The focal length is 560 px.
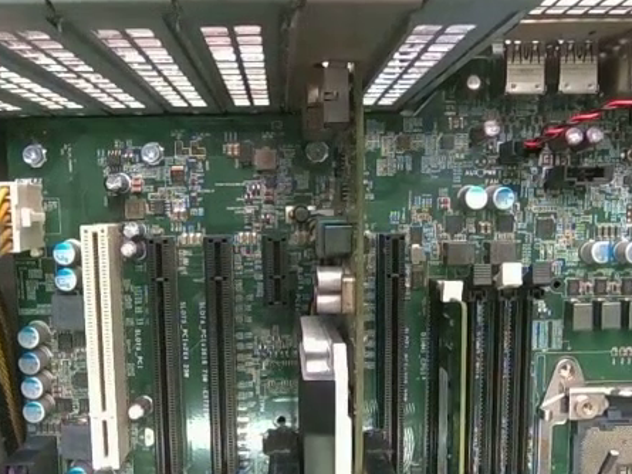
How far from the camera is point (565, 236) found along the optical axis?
0.209 meters

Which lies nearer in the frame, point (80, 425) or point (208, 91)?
point (208, 91)

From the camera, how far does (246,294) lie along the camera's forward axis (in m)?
0.203

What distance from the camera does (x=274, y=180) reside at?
0.664 ft

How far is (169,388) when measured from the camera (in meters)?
0.201

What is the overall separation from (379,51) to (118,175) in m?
0.110

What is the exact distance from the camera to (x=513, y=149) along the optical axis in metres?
0.196

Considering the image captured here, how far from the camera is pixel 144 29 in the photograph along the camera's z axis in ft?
0.348

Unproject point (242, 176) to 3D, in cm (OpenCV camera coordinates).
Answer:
(-2.7, -2.2, 20.2)

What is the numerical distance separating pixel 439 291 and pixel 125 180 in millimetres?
116

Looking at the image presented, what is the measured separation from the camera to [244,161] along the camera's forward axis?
0.659 feet

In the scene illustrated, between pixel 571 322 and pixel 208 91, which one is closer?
pixel 208 91

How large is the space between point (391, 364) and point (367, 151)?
7.8cm

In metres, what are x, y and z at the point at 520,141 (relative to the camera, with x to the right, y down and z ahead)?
(0.069, -0.032, 0.193)

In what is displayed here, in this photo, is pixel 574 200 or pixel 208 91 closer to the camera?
pixel 208 91

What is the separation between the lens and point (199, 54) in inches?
4.92

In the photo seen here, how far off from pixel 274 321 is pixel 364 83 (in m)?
0.093

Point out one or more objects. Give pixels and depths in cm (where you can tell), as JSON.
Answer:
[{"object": "gpu", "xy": [325, 383]}, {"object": "green motherboard", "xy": [254, 199], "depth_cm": 20.2}]
